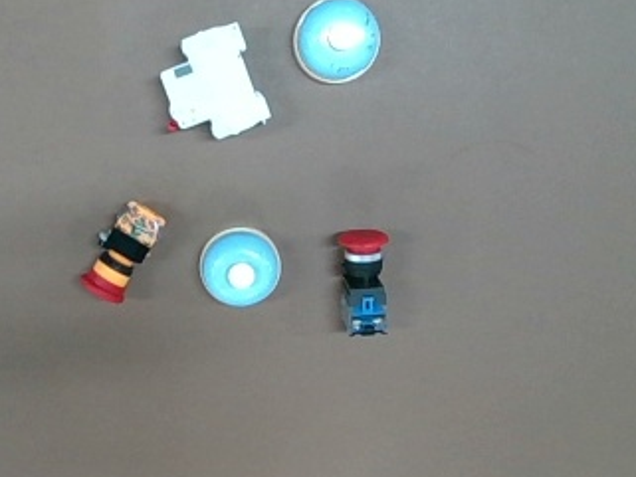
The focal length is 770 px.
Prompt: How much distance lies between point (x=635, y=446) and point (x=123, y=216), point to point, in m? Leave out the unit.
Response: 0.468

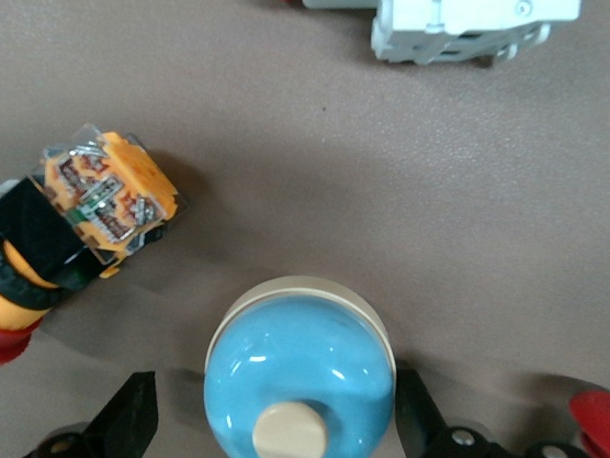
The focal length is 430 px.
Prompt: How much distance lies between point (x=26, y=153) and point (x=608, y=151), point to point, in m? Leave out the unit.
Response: 0.191

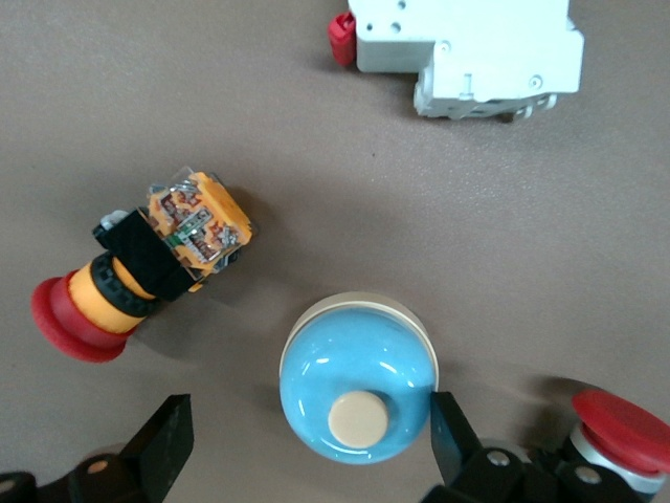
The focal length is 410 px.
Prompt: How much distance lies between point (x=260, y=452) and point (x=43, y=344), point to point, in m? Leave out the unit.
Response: 0.108

